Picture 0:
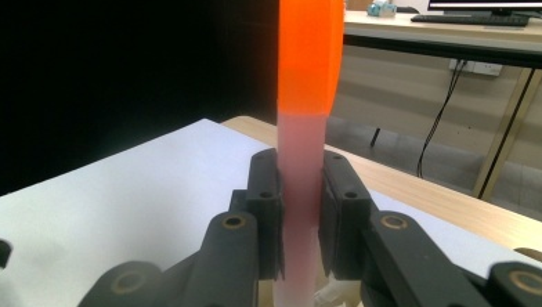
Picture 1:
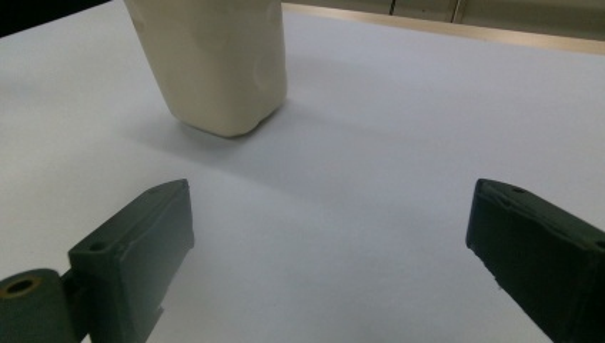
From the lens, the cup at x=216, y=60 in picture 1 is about 19.0cm away.
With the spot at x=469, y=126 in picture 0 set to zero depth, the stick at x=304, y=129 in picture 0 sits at -119.5cm.
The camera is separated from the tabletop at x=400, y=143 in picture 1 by 22.7cm.
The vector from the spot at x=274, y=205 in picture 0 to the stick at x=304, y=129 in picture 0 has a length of 2.4cm.
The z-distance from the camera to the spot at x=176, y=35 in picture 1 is 18.4cm.
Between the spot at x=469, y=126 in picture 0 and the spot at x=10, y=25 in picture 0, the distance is 154.5cm.
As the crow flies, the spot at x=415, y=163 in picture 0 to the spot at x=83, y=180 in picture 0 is 162.9cm.
